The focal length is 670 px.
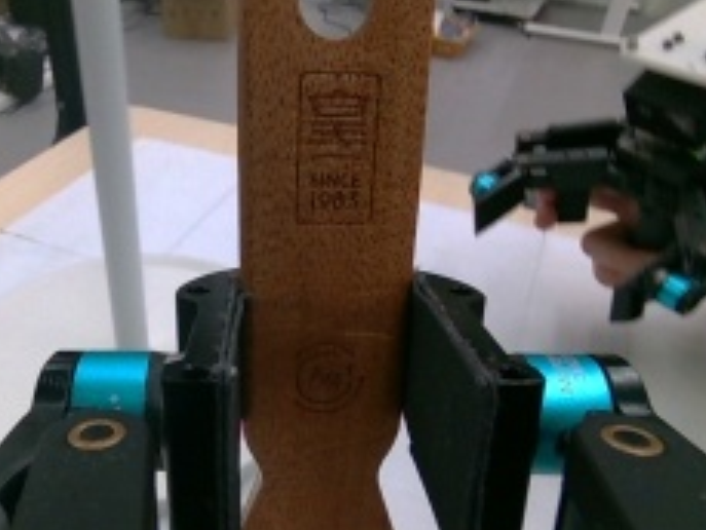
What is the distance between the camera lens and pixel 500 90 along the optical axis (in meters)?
2.60

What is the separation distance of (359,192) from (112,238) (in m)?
0.26

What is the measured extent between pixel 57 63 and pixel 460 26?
2088 mm

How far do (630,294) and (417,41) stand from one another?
280mm

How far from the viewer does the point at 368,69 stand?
3.58 inches

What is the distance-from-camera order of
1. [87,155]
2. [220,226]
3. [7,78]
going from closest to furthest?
[220,226], [87,155], [7,78]

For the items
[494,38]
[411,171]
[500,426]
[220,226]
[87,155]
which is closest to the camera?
[500,426]

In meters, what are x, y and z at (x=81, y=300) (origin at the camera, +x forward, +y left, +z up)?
(0.416, 0.176, -0.023)

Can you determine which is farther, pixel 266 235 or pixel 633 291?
pixel 633 291

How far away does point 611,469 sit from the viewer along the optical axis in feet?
0.22

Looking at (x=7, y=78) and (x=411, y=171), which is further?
(x=7, y=78)

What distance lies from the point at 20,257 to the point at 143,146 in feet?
0.64

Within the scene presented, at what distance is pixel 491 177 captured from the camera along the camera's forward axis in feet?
1.30

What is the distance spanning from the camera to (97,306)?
0.41m

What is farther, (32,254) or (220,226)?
(220,226)

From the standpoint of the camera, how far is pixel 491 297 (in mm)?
481

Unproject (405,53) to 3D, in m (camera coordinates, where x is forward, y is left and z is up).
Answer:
(0.091, -0.007, 0.028)

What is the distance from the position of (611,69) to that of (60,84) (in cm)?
230.3

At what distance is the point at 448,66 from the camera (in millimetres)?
2803

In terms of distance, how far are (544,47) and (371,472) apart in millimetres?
3242

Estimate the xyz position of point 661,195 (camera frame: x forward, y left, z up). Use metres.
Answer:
(0.374, -0.158, 0.035)

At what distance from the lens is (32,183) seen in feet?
1.87

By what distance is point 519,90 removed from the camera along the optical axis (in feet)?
8.57
